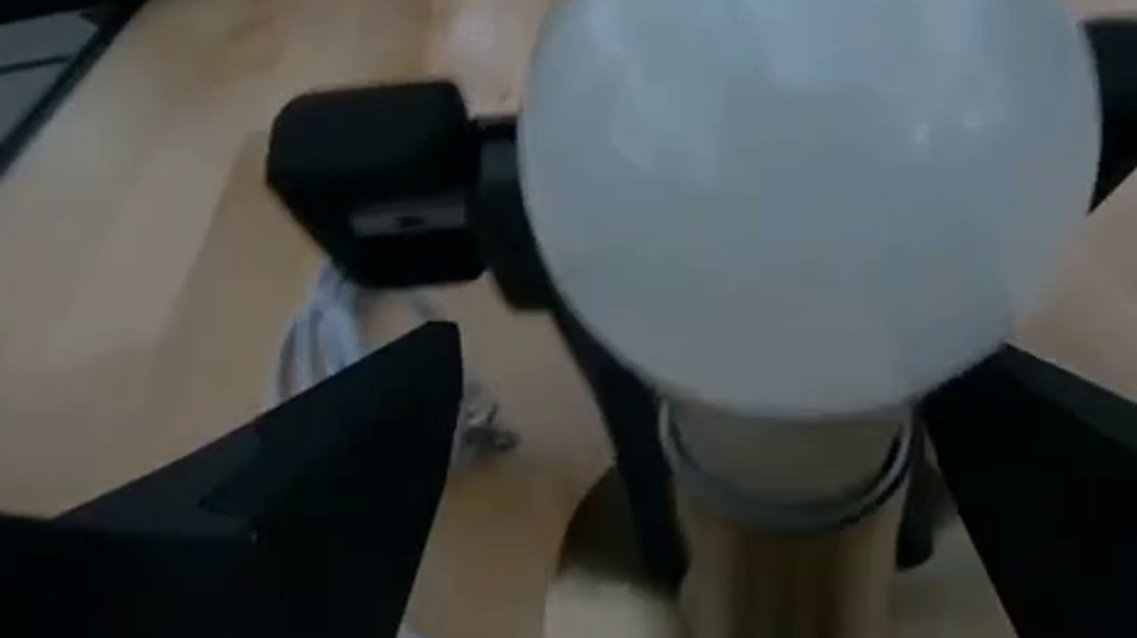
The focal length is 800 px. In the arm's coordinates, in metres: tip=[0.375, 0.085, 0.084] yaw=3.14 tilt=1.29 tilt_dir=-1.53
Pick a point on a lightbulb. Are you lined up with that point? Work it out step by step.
Lightbulb: pixel (806, 138)
Where the gripper would land if it went straight down: below the picture
Offset right in the picture ~ 0.013 m
Offset up in the picture ~ -0.018 m (measured parallel to the ground, though from here the point appears above the landing spot)
Picture right, in the arm's axes = (cos(yaw), sin(yaw)) = (cos(3.14), sin(3.14)) = (-1.000, 0.002)
Picture up, in the arm's axes = (-sin(yaw), cos(yaw)) = (-0.002, -1.000)
Move = offset right * picture right + offset up * picture up = 0.013 * (-1.000, 0.002) + (-0.018) * (-0.002, -1.000) = (-0.013, 0.018) m
Target = tip + move = (0.375, 0.085) + (-0.013, 0.018) = (0.362, 0.103) m
Distance to move = sqrt((-0.013)**2 + 0.018**2) = 0.022 m
Lined up (within 0.02 m)? 0.022 >= 0.02, so no
